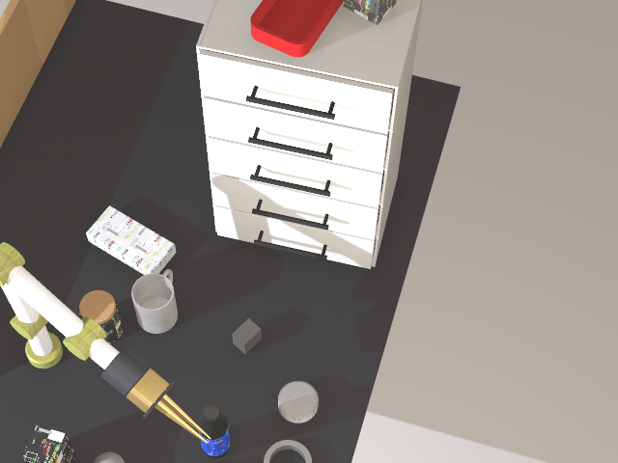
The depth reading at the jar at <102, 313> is 2.5 m.
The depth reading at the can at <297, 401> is 2.5 m.
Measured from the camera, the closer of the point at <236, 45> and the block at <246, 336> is the point at <236, 45>.
